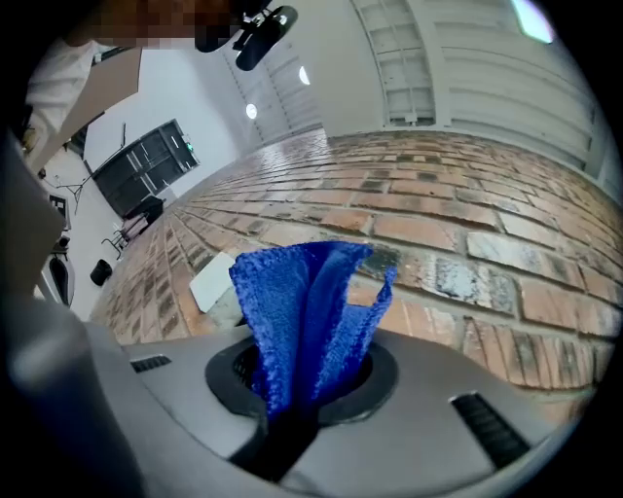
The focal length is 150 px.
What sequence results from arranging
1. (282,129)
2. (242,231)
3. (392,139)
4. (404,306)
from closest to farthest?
1. (404,306)
2. (242,231)
3. (392,139)
4. (282,129)

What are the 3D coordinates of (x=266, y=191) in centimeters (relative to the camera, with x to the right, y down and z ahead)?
(-15.1, -18.5, 46.1)

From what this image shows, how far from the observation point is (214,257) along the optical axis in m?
0.273

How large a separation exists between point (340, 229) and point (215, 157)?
5.755 m

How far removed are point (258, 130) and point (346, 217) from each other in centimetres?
556.9

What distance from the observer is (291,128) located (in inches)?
142.00

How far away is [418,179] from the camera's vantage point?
0.818 ft

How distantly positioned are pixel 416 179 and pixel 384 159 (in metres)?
0.169

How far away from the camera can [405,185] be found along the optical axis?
0.812ft

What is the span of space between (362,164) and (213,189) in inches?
45.73

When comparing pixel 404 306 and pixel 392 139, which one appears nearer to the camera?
pixel 404 306

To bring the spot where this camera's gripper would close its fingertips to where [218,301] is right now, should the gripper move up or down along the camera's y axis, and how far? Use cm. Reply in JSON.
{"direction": "down", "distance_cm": 2.4}

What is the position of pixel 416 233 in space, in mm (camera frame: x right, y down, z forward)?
(134, -17, 166)

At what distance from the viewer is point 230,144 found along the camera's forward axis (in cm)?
406.8

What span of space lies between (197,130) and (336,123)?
5188 millimetres

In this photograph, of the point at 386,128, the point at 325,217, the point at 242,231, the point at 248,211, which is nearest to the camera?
the point at 325,217

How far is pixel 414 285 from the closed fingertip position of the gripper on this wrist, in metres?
0.111

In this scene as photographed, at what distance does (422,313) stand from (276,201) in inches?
14.26

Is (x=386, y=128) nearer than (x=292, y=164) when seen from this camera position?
No

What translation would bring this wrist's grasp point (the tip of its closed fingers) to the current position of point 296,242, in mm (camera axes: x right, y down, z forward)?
(-16, -59, 116)

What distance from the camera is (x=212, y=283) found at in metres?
0.202

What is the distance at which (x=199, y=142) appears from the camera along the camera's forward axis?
338.0cm

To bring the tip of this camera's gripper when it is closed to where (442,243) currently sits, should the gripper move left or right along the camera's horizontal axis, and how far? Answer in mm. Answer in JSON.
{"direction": "right", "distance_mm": 165}

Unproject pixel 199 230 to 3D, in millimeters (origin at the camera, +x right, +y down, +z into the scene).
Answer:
(-392, -58, 438)

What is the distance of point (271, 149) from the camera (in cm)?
185.7

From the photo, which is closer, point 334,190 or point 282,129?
point 334,190

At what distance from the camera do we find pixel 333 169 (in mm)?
410
